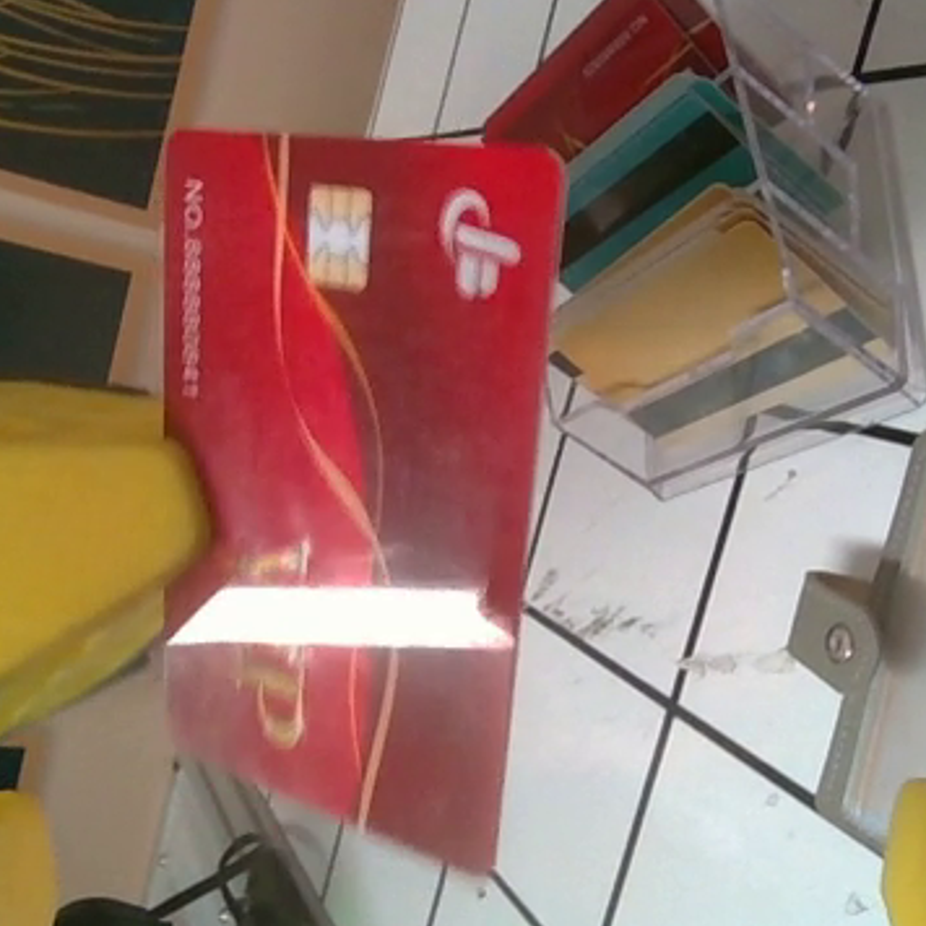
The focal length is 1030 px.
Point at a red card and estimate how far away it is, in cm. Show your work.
Location: (360, 287)
Endpoints: (323, 807), (367, 140)
Apparent size = √((367 - 323)² + (807 - 140)²) = 668 px
Physical size ≈ 8.2 cm
Distance = focal length · physical size / apparent size = 1030 · 8.2 / 668 = 12.6 cm
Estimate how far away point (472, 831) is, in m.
0.120
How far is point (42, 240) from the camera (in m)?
0.659
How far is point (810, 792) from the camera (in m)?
0.275
